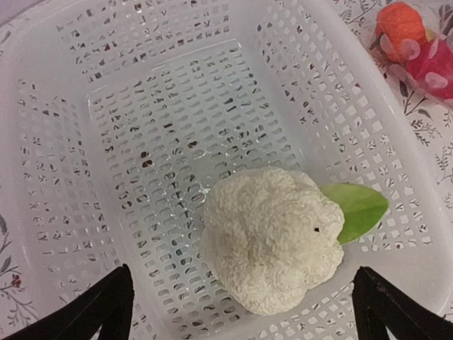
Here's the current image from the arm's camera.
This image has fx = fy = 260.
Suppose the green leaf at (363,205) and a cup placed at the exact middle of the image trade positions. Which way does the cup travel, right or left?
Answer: Right.
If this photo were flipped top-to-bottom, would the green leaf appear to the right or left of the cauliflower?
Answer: Right.
